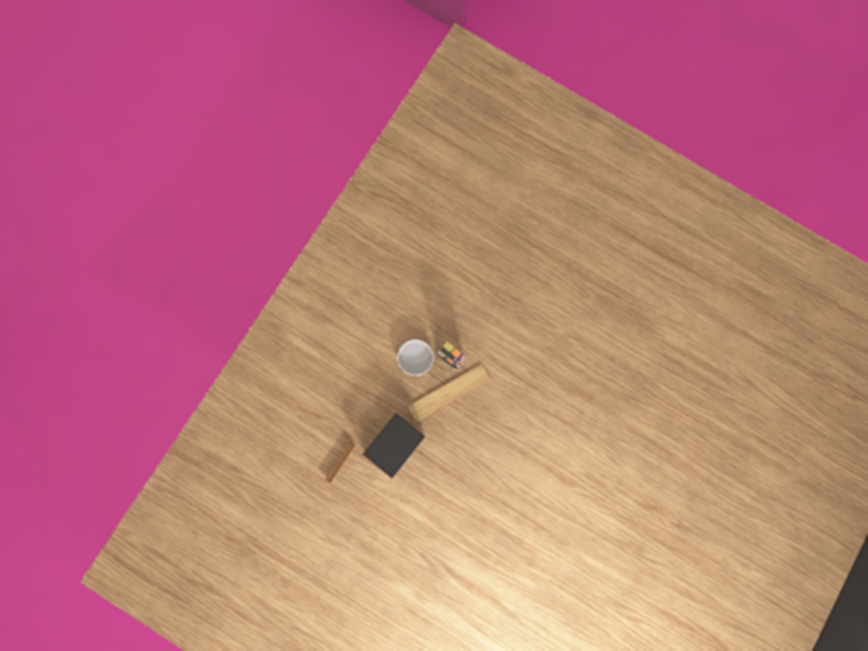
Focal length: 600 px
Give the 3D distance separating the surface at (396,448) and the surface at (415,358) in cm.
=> 14 cm.
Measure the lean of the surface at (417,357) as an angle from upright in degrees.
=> 90 deg.
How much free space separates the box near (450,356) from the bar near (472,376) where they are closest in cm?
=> 1 cm.
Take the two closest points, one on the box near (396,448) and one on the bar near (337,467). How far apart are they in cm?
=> 2 cm.
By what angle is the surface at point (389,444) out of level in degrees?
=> 0 deg.
